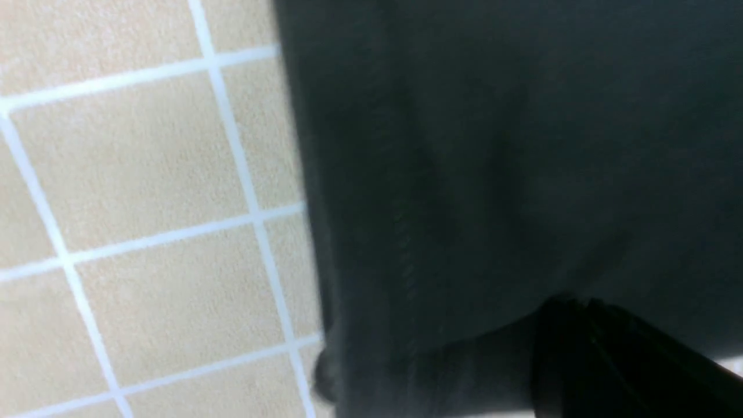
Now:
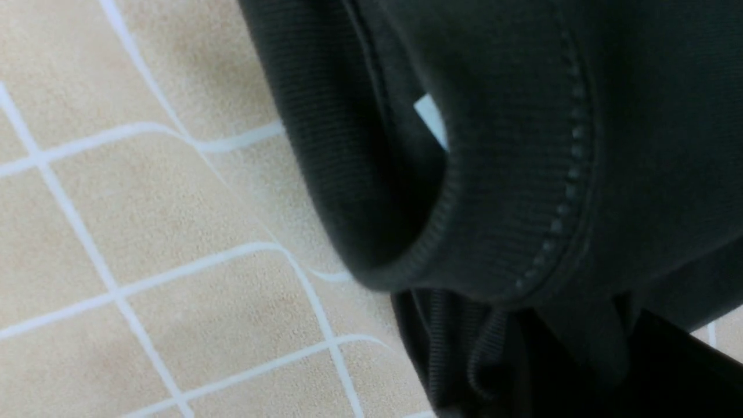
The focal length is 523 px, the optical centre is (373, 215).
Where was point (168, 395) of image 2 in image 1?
out of view
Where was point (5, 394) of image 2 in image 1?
out of view
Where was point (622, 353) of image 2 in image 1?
on the gripper
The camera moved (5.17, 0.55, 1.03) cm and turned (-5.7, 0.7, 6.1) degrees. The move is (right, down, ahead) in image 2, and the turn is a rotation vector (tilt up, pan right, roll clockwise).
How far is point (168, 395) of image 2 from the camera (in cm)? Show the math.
Same point in image 1: out of view, so can't triangulate
Depth ≈ 15.2 cm
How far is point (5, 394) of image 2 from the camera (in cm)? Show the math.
Same point in image 1: out of view, so can't triangulate
Depth ≈ 14.2 cm
